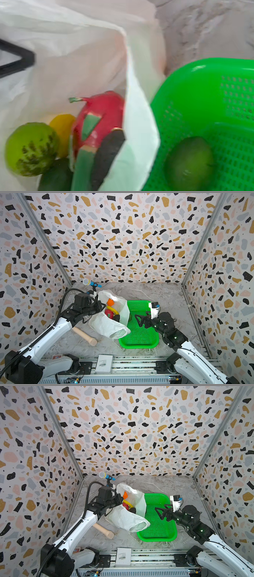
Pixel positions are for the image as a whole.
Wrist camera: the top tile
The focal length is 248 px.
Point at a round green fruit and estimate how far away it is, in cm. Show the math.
Pixel: (190, 166)
Edge pixels: (165, 179), (215, 158)
Size in pixels = sqrt((215 - 165)**2 + (179 - 158)**2) = 54 px
Physical size ~ 6.5 cm
Depth = focal length * physical size / size in pixels = 248 * 6.5 / 54 = 29.9 cm
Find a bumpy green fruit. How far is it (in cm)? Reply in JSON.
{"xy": [31, 148], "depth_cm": 34.5}
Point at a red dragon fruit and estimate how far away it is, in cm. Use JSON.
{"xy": [102, 114], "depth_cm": 37.2}
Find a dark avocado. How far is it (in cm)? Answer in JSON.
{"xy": [108, 157], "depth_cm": 30.9}
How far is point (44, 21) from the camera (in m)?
0.290
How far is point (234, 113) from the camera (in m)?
0.349
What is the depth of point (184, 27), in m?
0.560
